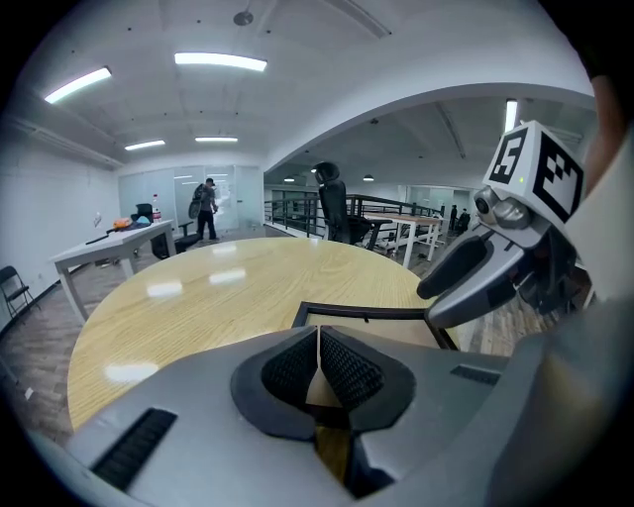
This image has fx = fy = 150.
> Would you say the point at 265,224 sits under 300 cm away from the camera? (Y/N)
N
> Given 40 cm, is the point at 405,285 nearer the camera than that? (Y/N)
Y
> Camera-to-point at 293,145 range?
315 cm
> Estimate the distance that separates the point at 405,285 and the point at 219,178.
633 cm
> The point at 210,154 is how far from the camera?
410 cm
